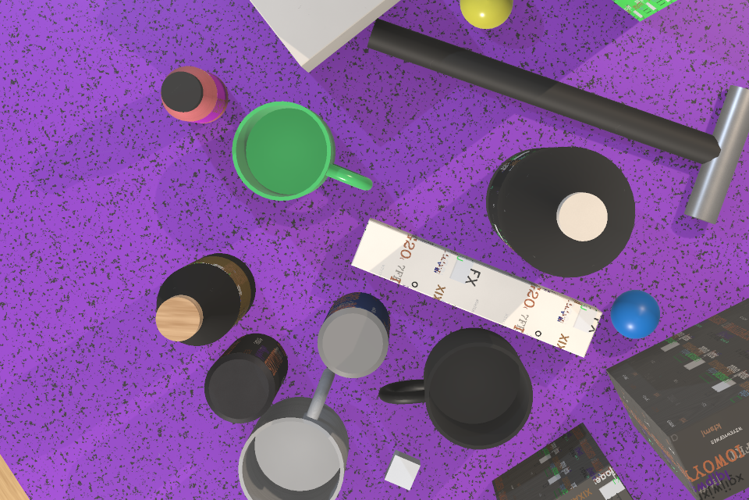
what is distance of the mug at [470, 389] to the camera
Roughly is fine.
Looks like 1.2 metres.
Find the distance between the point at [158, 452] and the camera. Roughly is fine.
It's about 1.3 metres away.
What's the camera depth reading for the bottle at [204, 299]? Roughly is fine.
Maybe 1.1 metres.
